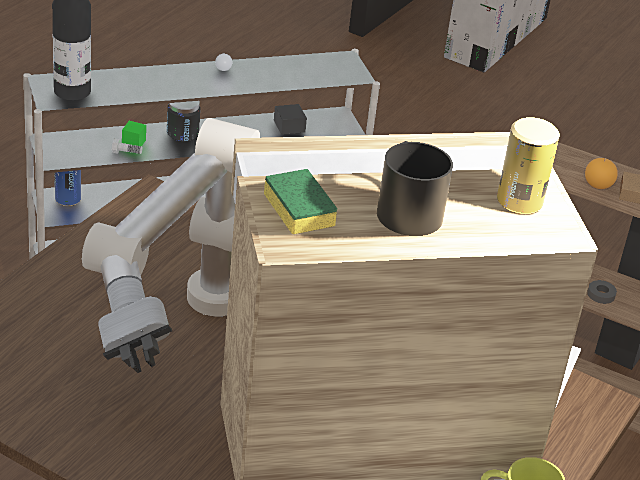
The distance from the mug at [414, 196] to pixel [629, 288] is 1.88 meters.
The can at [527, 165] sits 1.93 meters from the camera.
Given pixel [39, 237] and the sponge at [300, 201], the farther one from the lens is pixel [39, 237].
